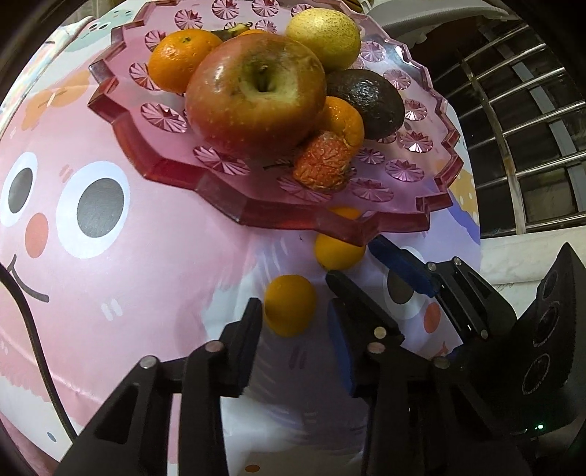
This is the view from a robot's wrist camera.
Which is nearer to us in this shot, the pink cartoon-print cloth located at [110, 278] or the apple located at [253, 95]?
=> The apple.
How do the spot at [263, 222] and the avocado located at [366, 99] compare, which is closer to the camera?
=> The spot at [263, 222].
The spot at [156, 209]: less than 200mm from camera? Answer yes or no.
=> Yes.
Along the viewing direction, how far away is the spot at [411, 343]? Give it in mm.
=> 182mm.
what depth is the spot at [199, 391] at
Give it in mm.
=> 54mm.
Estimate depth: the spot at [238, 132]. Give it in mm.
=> 75mm.
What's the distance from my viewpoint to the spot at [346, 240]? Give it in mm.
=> 84mm.
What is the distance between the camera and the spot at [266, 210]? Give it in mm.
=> 74mm.
